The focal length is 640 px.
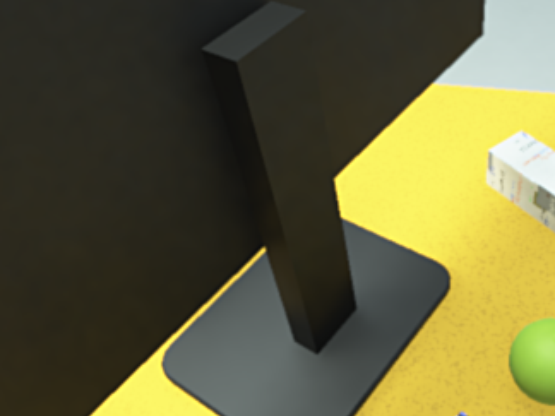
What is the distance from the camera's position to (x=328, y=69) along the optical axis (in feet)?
1.41

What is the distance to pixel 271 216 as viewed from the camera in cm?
40.8

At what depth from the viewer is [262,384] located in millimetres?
501

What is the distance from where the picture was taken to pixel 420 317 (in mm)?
515

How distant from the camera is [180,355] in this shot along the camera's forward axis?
1.763 feet

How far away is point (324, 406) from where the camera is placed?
475mm

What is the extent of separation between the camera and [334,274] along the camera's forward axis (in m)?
0.48
